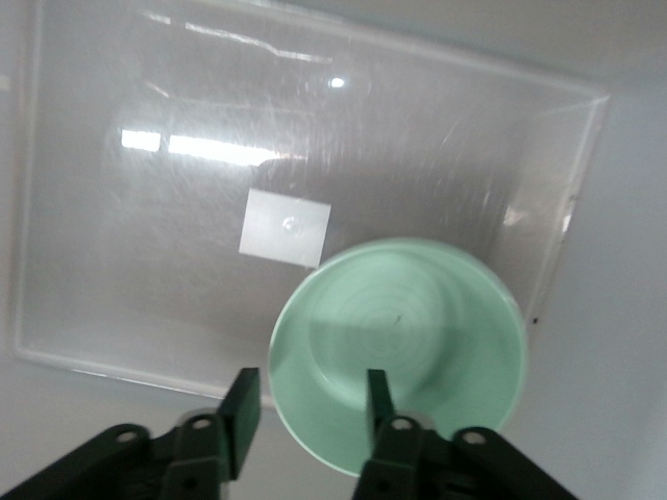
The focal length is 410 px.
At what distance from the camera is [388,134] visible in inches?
8.51

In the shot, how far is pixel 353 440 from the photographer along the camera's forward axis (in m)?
0.207

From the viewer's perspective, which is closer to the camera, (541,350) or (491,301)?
(491,301)

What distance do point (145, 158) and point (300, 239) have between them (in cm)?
9.4

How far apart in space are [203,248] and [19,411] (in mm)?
152

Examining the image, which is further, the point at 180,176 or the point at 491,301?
the point at 180,176

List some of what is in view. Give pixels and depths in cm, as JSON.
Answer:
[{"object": "white sticker", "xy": [283, 230], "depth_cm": 22.5}]

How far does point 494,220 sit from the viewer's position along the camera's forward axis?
8.86 inches

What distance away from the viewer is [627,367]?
17.3 cm

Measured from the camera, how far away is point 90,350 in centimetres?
23.6

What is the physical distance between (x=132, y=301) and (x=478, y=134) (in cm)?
21.5

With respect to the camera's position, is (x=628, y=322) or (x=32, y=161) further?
(x=32, y=161)

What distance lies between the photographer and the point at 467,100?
0.213 metres

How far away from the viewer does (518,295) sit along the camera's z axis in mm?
233

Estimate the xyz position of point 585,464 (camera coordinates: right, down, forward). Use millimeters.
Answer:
(115, 97, 185)

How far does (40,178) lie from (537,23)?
0.887 ft

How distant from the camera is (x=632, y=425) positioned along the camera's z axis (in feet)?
0.544

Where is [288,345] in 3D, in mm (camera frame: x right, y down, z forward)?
(-26, 48, 213)
